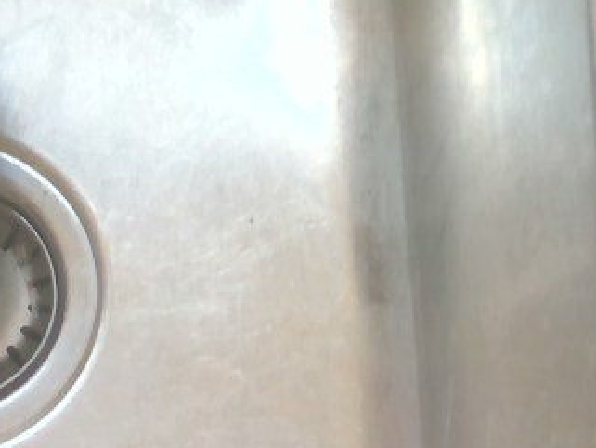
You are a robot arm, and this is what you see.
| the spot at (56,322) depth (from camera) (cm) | 38.8 |
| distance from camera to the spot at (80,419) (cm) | 38.6 |
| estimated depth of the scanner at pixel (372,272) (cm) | not in view |
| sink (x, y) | (233,294) |
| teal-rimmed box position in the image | can't see any teal-rimmed box |
